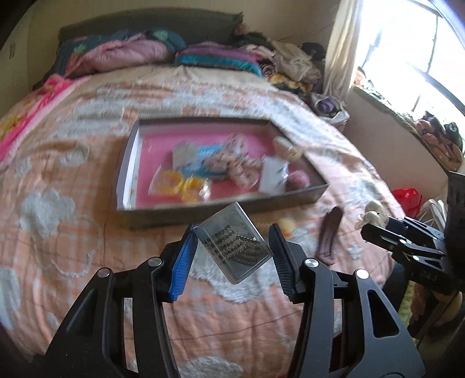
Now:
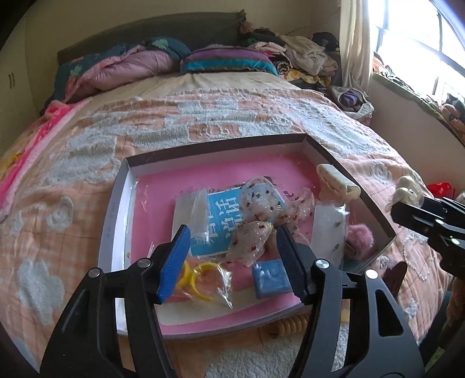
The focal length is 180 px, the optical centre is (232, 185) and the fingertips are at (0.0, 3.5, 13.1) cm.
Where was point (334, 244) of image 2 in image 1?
[277, 182]
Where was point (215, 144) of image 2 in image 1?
[203, 119]
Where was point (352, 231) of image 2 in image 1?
[290, 175]
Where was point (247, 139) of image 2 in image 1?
[226, 118]
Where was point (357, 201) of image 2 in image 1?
[299, 161]
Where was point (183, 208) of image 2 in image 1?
[178, 155]
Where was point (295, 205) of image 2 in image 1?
[254, 159]
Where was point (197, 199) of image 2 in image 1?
[188, 150]
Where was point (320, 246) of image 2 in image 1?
[267, 181]
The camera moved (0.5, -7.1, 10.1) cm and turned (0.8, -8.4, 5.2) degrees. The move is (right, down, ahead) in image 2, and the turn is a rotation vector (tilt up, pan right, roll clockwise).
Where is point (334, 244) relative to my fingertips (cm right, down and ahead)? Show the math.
Same point in image 1: (277, 182)
Lens distortion: too large to triangulate
Depth ≈ 15.5 cm
Right of the camera ≈ 10.5 cm
Down from the camera ≈ 6.1 cm
Offset = (right, down, depth) - fingertips = (10.5, 6.1, 15.5) - (0.0, 3.5, 13.1) = (10.5, 2.6, 2.4) cm
Is that point where the fingertips would close? no
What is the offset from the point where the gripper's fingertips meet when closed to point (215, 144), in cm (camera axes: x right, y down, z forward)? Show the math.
Same point in image 1: (203, 119)
Lens distortion: too large to triangulate
Depth ≈ 25.8 cm
Right of the camera = (x - centre x) × depth / focal length = (215 - 232) × 25.8 / 180 = -2.4 cm
Down from the camera = (y - centre y) × depth / focal length = (144 - 185) × 25.8 / 180 = -5.9 cm
Offset = (right, down, depth) - fingertips = (-2.4, -5.9, 25.8) - (0.0, 3.5, 13.1) = (-2.4, -9.4, 12.7) cm
Is that point where the fingertips would close? no
